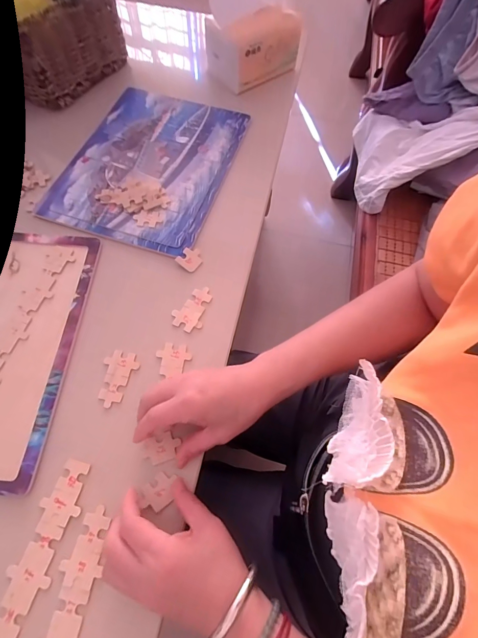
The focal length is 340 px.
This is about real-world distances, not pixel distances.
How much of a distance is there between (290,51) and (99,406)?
0.63 metres

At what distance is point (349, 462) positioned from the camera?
0.23 meters

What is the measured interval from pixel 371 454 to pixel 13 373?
1.178 ft

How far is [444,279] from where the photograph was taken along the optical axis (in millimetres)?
276

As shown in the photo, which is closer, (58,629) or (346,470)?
(346,470)

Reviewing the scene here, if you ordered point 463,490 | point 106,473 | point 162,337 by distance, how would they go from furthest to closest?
point 162,337, point 106,473, point 463,490

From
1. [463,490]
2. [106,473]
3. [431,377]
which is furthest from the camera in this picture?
[106,473]

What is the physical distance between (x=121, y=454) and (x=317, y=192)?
1.09 metres

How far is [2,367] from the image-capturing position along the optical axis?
0.36 metres

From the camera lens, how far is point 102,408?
353mm

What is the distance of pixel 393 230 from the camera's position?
2.254ft

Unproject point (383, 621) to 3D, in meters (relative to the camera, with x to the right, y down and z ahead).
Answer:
(0.082, 0.170, 0.192)

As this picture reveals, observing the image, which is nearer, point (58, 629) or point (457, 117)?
point (58, 629)

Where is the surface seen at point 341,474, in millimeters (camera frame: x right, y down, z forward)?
(70, 106, 231)

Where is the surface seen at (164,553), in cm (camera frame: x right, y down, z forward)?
(-5.6, 17.8, 25.8)

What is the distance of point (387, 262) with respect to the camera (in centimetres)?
65.7

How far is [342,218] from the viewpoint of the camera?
46.14 inches

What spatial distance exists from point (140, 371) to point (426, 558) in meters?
0.29

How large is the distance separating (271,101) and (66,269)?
46.7 centimetres

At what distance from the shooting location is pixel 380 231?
688mm

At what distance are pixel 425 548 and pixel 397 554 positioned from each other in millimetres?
17

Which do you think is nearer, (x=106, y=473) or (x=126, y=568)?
(x=126, y=568)

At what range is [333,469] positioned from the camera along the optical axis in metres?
0.24
